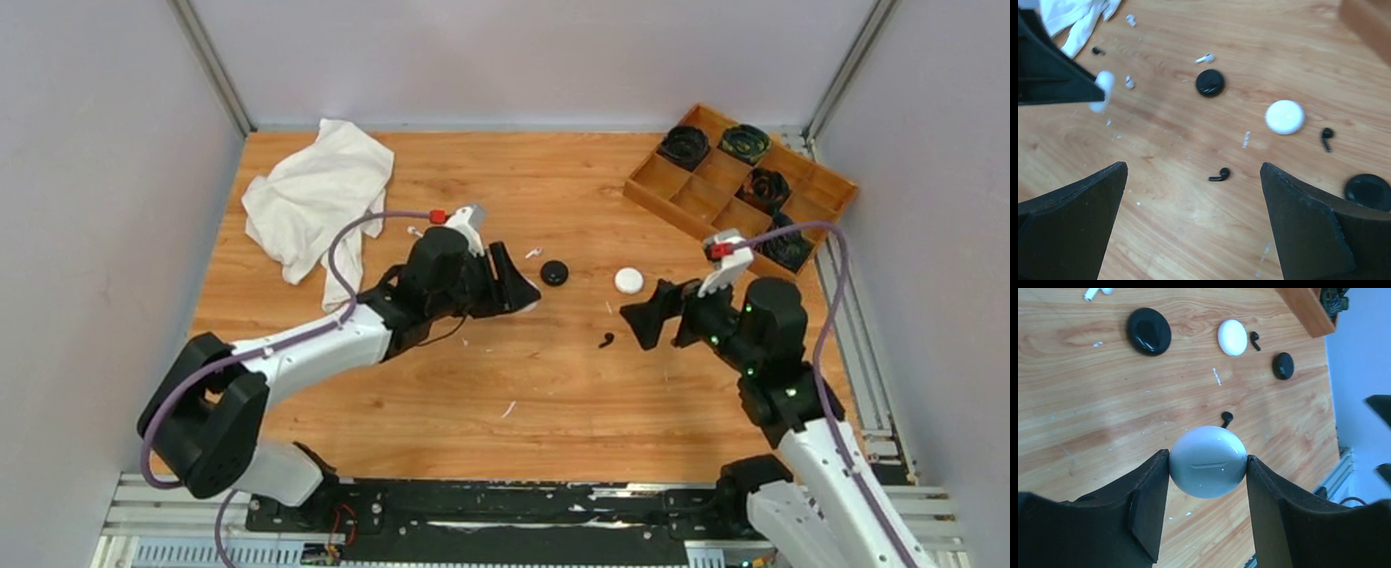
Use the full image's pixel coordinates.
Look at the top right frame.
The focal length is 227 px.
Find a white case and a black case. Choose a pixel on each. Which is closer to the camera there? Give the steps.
White case: pixel (1285, 115), depth ≈ 30.4 cm
Black case: pixel (1210, 83), depth ≈ 35.7 cm
Comparison: 30.4 < 35.7
Closer to the camera: white case
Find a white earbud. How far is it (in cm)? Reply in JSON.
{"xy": [1204, 58], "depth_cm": 39.7}
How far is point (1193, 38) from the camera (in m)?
0.430
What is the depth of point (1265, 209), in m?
0.287
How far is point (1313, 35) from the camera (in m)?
0.358
